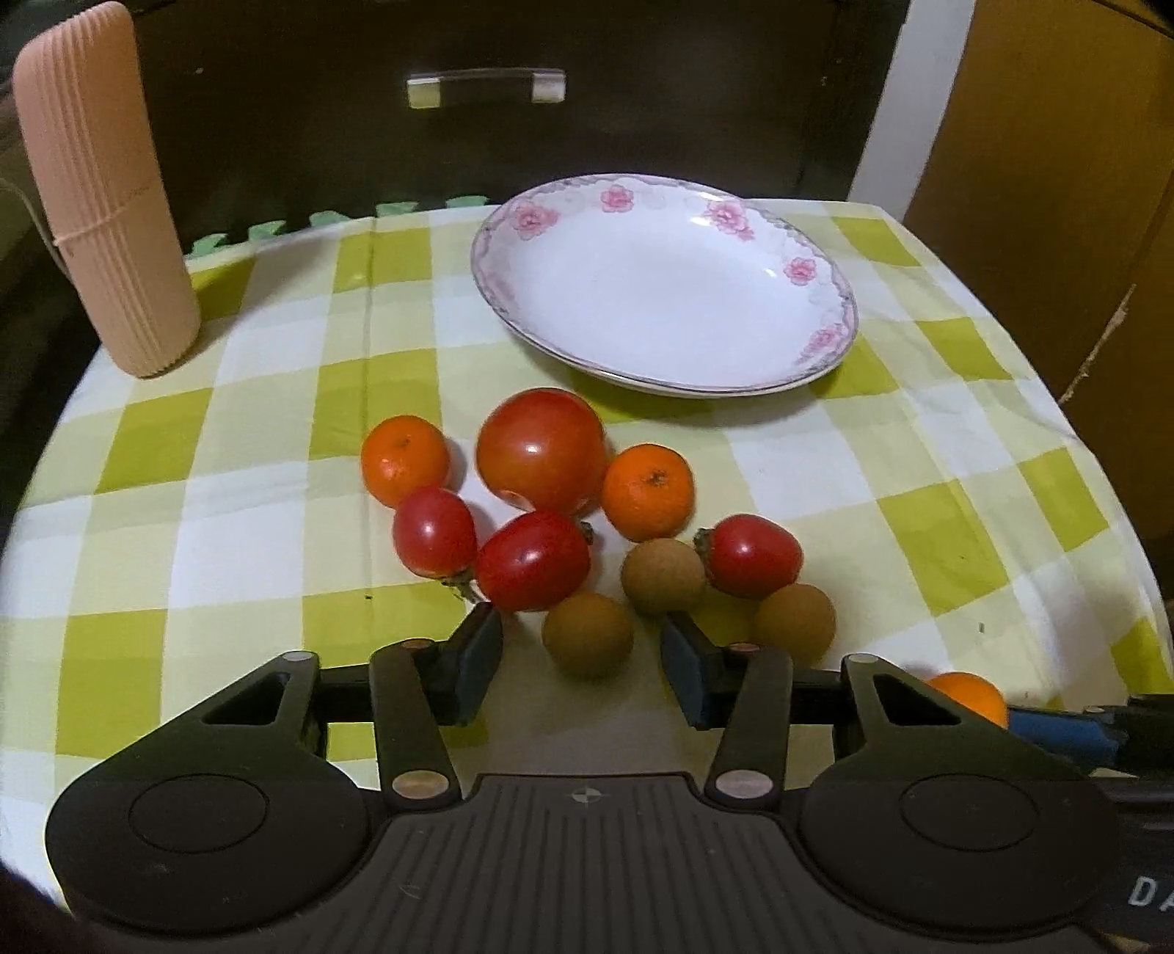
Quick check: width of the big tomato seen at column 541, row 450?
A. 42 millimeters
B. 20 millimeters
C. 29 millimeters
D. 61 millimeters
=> A. 42 millimeters
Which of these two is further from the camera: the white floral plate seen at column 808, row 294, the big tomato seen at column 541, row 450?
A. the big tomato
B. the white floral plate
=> B. the white floral plate
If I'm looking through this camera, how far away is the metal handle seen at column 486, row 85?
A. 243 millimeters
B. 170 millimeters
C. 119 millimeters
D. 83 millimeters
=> A. 243 millimeters
